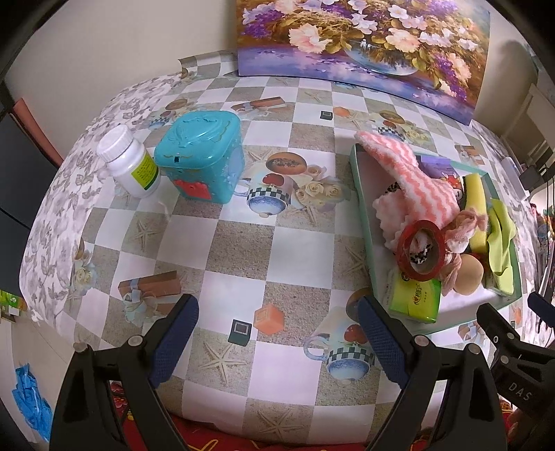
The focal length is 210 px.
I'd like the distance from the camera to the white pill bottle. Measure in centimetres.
20.0cm
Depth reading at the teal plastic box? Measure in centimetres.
17.1cm
